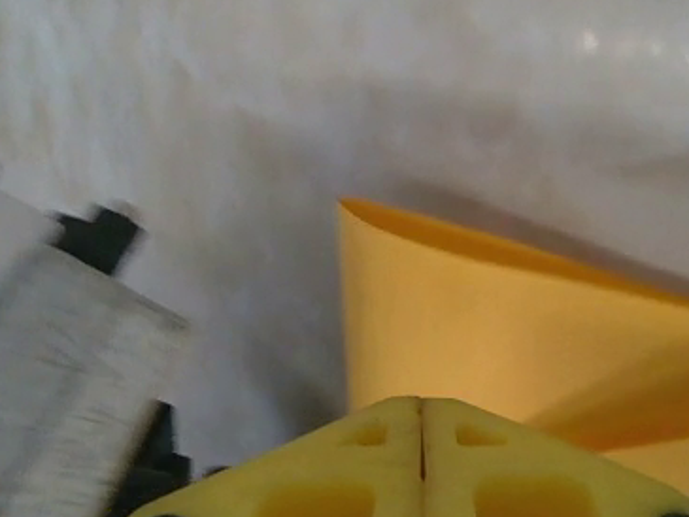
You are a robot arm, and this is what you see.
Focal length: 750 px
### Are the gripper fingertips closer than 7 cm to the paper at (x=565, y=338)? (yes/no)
Yes.

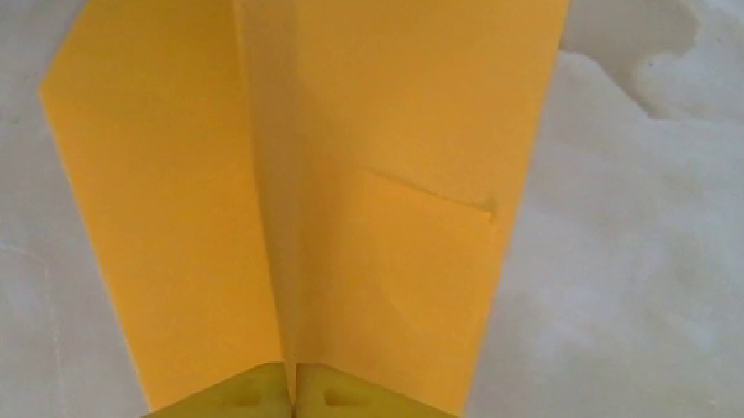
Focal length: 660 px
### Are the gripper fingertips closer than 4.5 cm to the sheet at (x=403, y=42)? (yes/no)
No.

